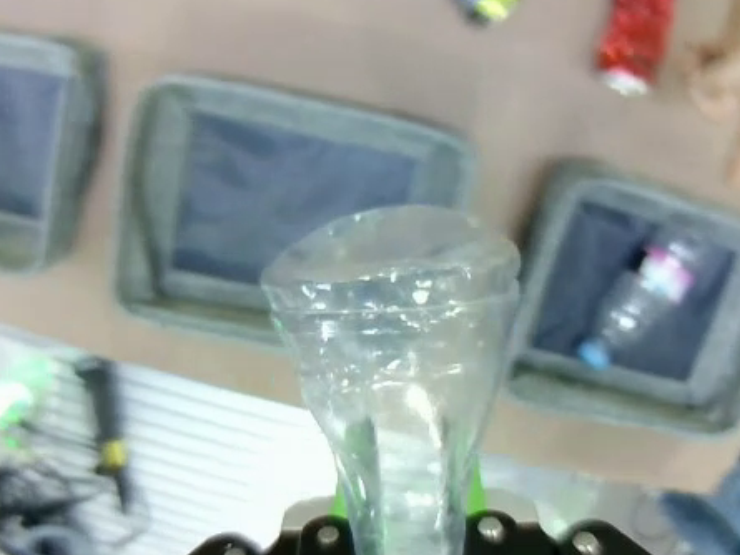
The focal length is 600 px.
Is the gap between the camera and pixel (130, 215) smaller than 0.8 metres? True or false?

true

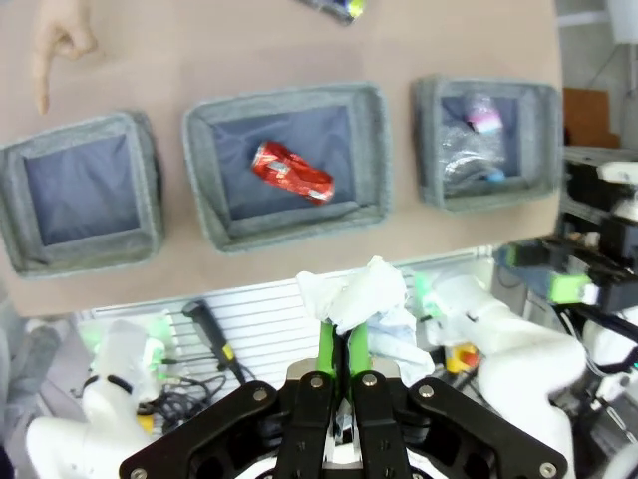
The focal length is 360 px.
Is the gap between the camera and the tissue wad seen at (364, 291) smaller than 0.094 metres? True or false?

false

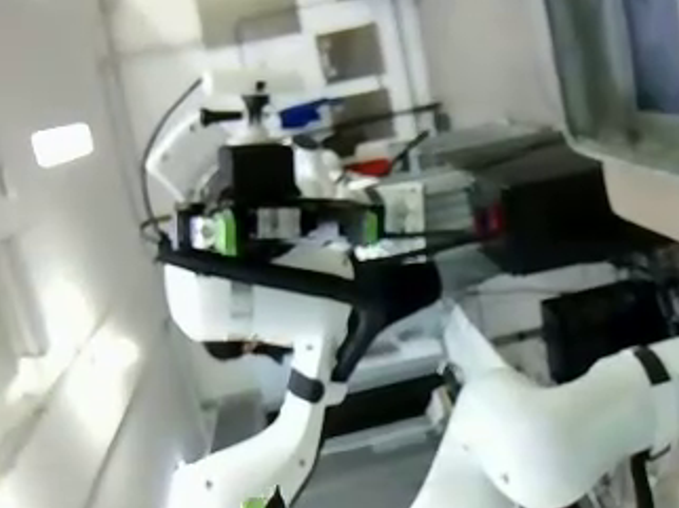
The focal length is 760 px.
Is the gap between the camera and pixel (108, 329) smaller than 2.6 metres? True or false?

false

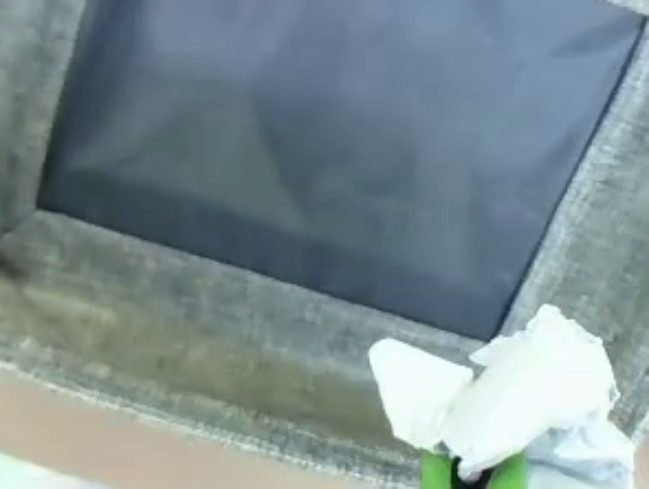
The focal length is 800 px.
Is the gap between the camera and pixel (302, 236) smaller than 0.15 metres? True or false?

false

